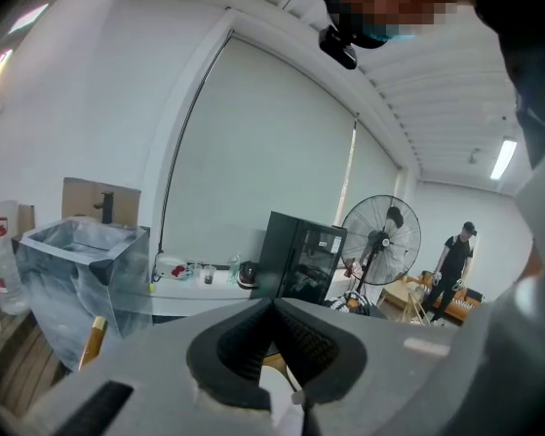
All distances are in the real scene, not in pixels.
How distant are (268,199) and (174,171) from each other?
0.80 meters

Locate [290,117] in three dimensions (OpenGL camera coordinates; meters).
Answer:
(0.167, 0.958, -1.256)

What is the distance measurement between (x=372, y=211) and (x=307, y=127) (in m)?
1.04

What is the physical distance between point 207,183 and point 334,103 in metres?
1.74

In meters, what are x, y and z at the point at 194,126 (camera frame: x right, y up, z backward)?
(-0.579, 0.694, -0.935)

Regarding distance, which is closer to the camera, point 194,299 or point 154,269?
point 154,269

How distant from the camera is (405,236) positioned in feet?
3.45

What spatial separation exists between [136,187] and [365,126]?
2725 millimetres

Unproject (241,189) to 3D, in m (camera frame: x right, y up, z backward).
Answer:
(-0.255, 0.233, -1.183)

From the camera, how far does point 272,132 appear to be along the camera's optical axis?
1210 mm

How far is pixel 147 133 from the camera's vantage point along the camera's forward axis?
2.159ft

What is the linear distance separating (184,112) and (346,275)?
2.60m

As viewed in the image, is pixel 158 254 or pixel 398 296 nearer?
pixel 158 254

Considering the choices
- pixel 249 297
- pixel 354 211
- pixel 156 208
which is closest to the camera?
pixel 156 208

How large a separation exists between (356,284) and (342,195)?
4.410 feet

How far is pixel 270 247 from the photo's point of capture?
1.00 meters

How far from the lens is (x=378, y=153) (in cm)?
206.7

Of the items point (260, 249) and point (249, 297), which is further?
point (260, 249)

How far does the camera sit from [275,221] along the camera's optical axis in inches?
39.70

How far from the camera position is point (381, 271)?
46.17 inches

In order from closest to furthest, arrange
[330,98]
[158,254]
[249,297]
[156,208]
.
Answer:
[156,208] → [158,254] → [249,297] → [330,98]

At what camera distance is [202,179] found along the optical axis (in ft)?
3.40

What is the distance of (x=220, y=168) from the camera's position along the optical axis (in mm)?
1082
